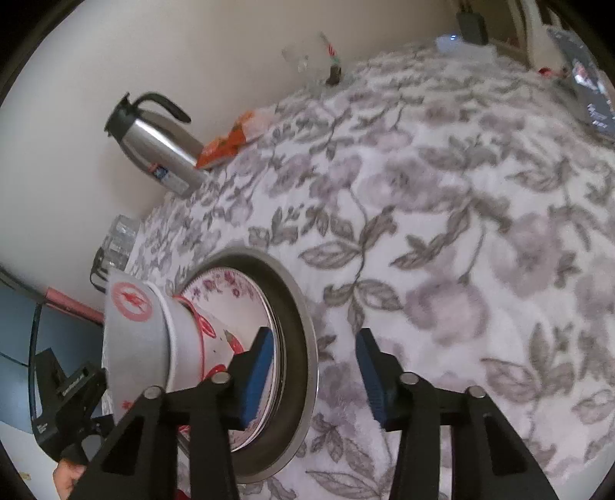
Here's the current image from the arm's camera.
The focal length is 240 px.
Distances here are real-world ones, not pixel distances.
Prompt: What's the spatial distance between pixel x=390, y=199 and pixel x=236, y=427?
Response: ~20.0 cm

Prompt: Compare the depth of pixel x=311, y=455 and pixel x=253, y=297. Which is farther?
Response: pixel x=253, y=297

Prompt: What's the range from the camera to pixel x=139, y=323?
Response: ~10.1 cm

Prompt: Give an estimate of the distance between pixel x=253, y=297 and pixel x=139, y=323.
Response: ~10.9 cm

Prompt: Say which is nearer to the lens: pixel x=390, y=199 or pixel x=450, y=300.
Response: pixel x=450, y=300

